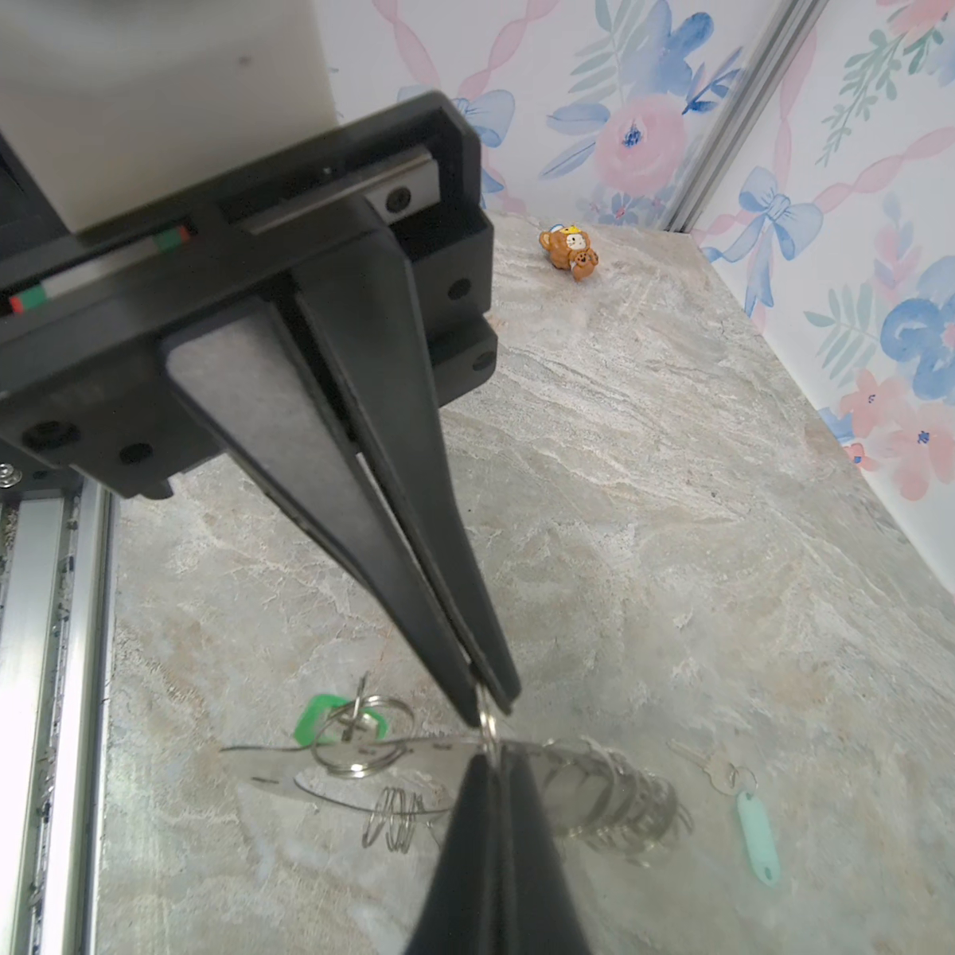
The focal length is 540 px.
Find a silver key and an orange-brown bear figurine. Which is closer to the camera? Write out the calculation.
Silver key: at (715, 764), depth ≈ 36.8 cm
Orange-brown bear figurine: at (566, 240), depth ≈ 61.9 cm
Depths: 36.8 < 61.9
Closer: silver key
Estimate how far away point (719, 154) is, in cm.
76.3
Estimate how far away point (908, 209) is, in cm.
58.0
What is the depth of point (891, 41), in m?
0.58
